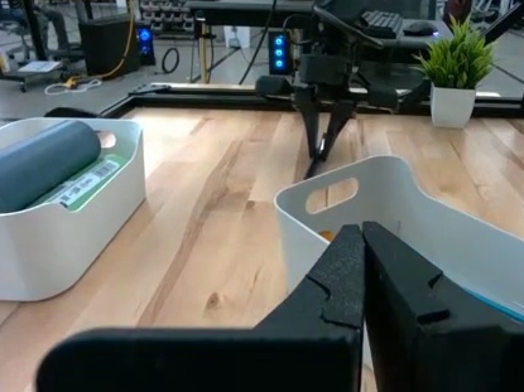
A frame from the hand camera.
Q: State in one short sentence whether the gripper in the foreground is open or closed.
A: The gripper looks closed.
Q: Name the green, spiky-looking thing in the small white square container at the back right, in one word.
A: Plant
Q: By how much, and which way, is the dark tube at (22, 168) off to the side of the gripper, in centimetres? Use a full sentence.
A: The left/right gap between the gripper fingers and the dark tube at (22, 168) measures 24.9 cm left.
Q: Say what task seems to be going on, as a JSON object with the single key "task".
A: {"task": "moving items between two white bins on a table"}
